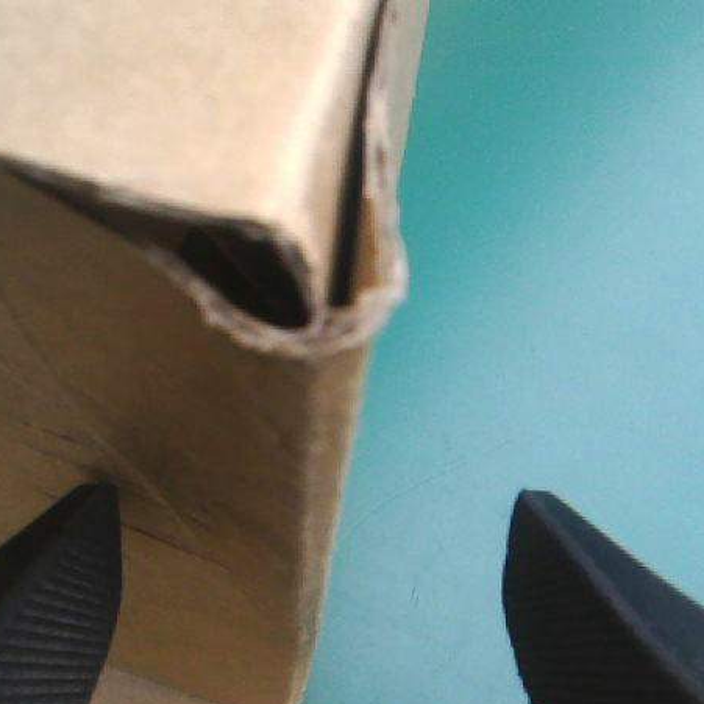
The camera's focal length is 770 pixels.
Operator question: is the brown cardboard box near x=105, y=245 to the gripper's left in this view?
Yes
